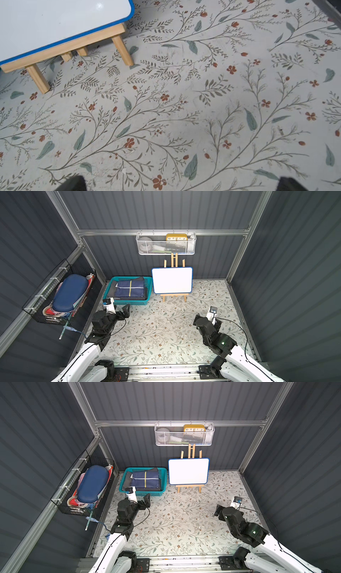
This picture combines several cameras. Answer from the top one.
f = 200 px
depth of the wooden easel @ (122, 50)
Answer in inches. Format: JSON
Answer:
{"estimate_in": 15.4}
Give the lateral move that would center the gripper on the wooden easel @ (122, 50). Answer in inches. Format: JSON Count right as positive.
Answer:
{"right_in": -4.8}
